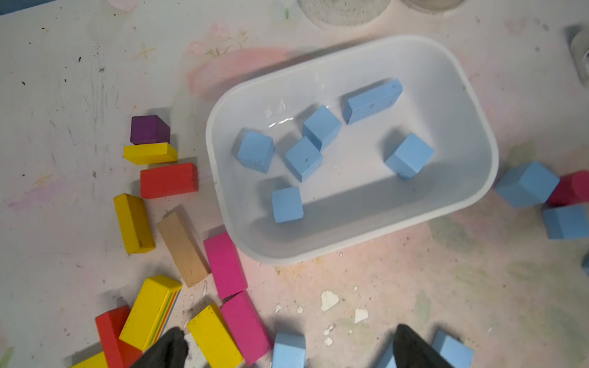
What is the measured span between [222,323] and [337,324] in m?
0.117

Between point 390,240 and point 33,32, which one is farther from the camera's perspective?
point 33,32

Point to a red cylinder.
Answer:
(577, 187)

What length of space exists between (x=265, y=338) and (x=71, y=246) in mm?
243

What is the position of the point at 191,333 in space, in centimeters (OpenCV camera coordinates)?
(-10.4, 14.1, 22.6)

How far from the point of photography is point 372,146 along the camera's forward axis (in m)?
0.276

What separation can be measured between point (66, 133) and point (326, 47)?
1.124 feet

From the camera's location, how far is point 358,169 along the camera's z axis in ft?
0.888

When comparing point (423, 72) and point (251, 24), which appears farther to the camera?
point (251, 24)

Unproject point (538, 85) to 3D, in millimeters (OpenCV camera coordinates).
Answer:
(289, -109, 293)

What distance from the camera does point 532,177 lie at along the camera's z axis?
238 millimetres

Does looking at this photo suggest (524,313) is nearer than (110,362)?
No

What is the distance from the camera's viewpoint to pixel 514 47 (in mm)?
304

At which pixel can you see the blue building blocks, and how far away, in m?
[526, 183], 0.235 m

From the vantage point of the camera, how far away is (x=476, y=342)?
0.767 feet

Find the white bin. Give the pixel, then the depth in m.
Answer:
[482, 173], 0.206 m

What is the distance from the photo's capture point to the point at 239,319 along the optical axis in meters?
0.227

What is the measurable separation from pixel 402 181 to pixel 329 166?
0.082 metres

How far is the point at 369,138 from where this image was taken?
27.8 cm

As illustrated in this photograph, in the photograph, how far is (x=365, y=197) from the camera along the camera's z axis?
0.867ft
